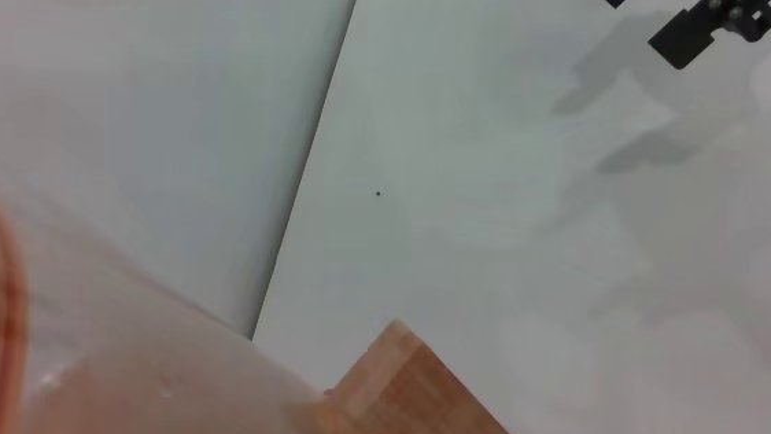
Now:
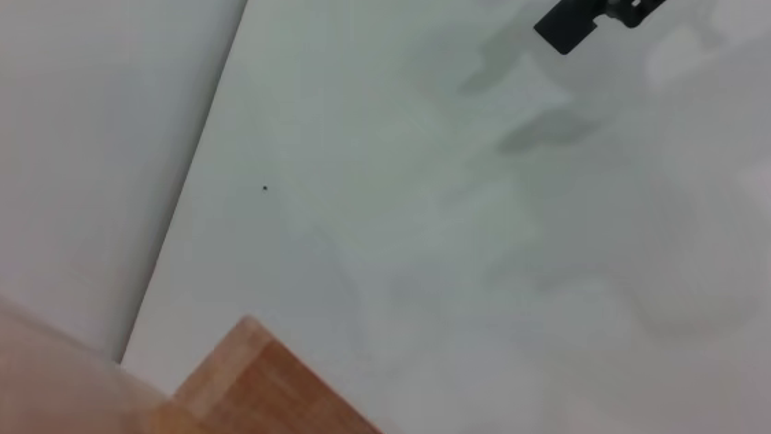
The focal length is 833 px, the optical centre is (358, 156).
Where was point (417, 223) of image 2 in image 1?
[529, 227]
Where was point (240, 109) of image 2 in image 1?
[348, 118]
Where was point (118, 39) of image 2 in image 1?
[236, 56]
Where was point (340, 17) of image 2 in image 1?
[441, 26]
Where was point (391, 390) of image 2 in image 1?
[511, 390]
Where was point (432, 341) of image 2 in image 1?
[550, 342]
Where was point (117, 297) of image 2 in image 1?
[241, 299]
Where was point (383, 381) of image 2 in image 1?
[503, 380]
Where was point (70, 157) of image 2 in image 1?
[198, 169]
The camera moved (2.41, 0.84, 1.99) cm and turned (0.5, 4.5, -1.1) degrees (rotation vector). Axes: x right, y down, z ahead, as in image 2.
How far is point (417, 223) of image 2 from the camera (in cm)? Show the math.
Match in image 1: (529, 227)
Lens distortion: small
Without the rotation = (529, 227) rotated by (-0.5, -4.5, 1.1) degrees = (460, 236)
Shift in x = 460 - 417 = 43 px
Pixels from centre = 460 - 358 = 102 px
Depth = (focal length × move right - pixels from centre × move ahead) / shift = (833 × 2.41 - 102 × 1.99) / 43 = (2007.53 - 202.98) / 43 = 1804.55 / 43 = 42.0 cm
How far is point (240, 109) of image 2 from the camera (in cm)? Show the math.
Match in image 1: (348, 118)
Lens distortion: small
Without the rotation = (348, 118) rotated by (-0.5, -4.5, 1.1) degrees = (283, 124)
Shift in x = 283 - 240 = 43 px
Pixels from centre = 283 - 358 = -75 px
Depth = (focal length × move right - pixels from centre × move ahead) / shift = (833 × 2.41 - (-75) × 1.99) / 43 = (2007.53 - (-149.25)) / 43 = 2156.78 / 43 = 50.2 cm
